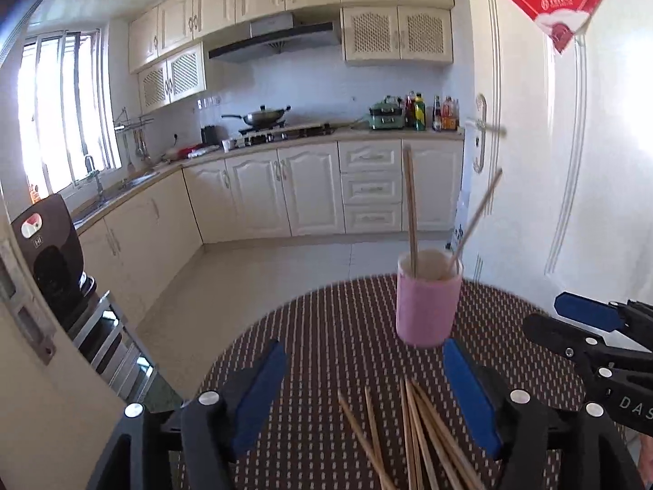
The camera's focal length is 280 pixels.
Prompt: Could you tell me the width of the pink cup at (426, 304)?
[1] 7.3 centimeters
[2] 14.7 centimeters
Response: 1

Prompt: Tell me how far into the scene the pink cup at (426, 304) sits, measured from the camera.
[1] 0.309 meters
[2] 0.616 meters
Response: 1

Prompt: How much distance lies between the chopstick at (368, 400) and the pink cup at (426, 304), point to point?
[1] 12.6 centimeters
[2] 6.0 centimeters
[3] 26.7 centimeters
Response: 1

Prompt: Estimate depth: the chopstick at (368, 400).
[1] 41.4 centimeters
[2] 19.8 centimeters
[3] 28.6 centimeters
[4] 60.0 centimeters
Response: 3

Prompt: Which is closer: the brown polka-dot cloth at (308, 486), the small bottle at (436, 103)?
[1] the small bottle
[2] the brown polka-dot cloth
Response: 2

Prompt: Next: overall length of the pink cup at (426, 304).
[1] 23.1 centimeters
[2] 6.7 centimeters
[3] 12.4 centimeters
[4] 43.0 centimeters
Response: 3

